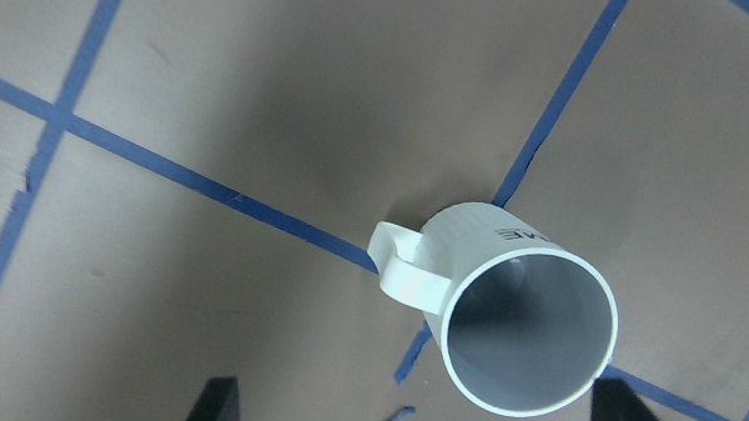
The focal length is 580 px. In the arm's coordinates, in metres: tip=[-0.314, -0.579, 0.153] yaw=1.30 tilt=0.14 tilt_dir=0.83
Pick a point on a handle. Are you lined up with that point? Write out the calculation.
Handle: at (421, 289)
Going straight down, the gripper lands at: (348, 228)
Error right in the image ≈ 0.025 m
Error up in the image ≈ -0.009 m
Image right, in the arm's axes = (cos(yaw), sin(yaw)) = (cos(1.30), sin(1.30)) = (0.267, 0.964)
Image up, in the arm's axes = (-sin(yaw), cos(yaw)) = (-0.964, 0.267)
Move = error right * image right + error up * image up = 0.025 * (0.267, 0.964) + (-0.009) * (-0.964, 0.267) = (0.015, 0.022) m
New position = tip + move = (-0.314, -0.579) + (0.015, 0.022) = (-0.299, -0.557) m
Distance to move = sqrt(0.015^2 + 0.022^2) = 0.027 m
Lined up (within 0.02 m)? 0.027 >= 0.02, so no
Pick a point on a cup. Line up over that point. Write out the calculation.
Cup: at (521, 314)
Going straight down, the gripper lands at: (348, 228)
Error right in the image ≈ 0.094 m
Error up in the image ≈ -0.049 m
Image right, in the arm's axes = (cos(yaw), sin(yaw)) = (cos(1.30), sin(1.30)) = (0.267, 0.964)
Image up, in the arm's axes = (-sin(yaw), cos(yaw)) = (-0.964, 0.267)
Move = error right * image right + error up * image up = 0.094 * (0.267, 0.964) + (-0.049) * (-0.964, 0.267) = (0.072, 0.078) m
New position = tip + move = (-0.314, -0.579) + (0.072, 0.078) = (-0.242, -0.501) m
Distance to move = sqrt(0.072^2 + 0.078^2) = 0.106 m
Lined up to begin with (within 0.02 m)? 0.106 >= 0.02, so no
